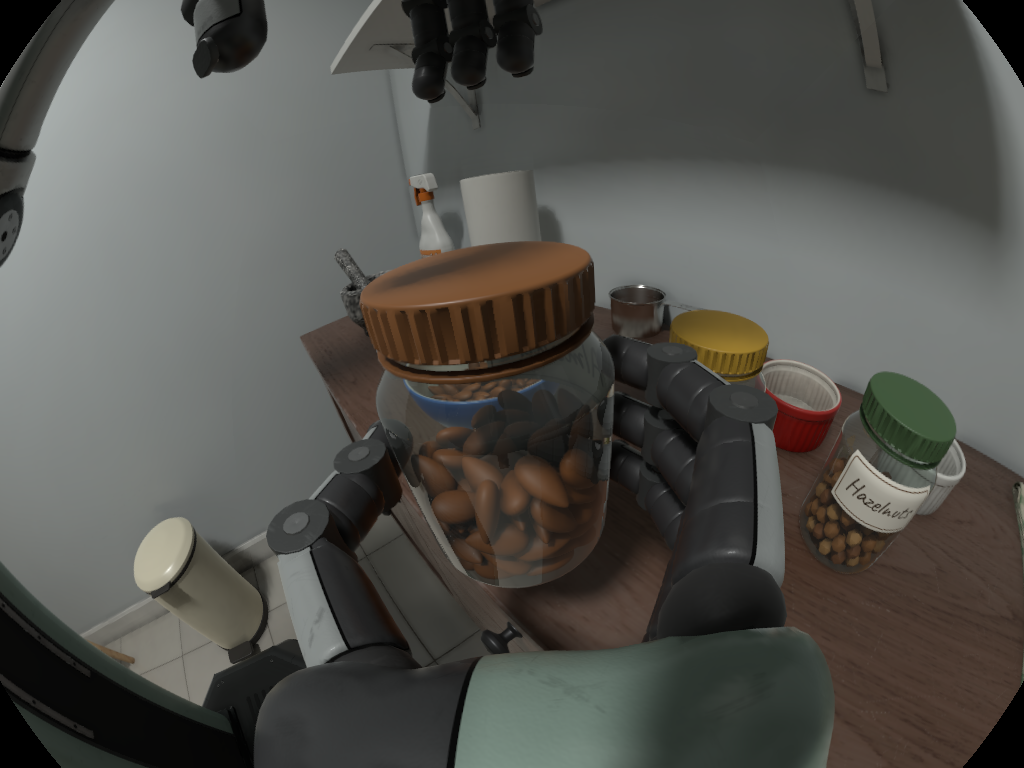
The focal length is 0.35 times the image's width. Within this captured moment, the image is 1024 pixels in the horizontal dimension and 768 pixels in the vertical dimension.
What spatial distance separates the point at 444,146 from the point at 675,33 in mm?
570

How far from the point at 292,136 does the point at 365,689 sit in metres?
1.024

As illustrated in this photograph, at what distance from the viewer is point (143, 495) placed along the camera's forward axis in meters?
0.592

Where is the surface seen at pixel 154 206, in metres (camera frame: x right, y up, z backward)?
(-0.831, 0.412, -0.451)

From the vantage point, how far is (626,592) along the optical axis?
182 millimetres

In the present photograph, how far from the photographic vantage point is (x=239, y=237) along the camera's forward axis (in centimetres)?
63.6

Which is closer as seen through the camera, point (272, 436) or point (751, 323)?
point (751, 323)

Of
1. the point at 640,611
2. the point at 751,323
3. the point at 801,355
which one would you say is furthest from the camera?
the point at 801,355

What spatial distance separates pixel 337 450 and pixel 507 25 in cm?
112.5

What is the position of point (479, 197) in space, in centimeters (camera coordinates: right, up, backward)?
(-4.5, 25.9, -44.8)

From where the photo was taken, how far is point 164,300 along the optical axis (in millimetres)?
549

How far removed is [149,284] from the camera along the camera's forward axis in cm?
50.8

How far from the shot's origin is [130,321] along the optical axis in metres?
0.494

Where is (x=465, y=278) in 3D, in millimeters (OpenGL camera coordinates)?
(-12, 26, -86)

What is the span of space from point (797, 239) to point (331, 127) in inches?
39.59

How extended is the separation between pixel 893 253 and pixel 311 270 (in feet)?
3.618

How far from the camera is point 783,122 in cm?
22.7

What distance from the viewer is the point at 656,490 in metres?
0.114

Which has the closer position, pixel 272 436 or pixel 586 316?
pixel 586 316

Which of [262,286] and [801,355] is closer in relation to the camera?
[801,355]

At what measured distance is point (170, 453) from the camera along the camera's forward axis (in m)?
0.644

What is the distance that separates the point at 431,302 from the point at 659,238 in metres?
0.457

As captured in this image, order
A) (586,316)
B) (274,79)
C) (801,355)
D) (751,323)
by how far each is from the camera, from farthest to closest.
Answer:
(274,79), (801,355), (751,323), (586,316)
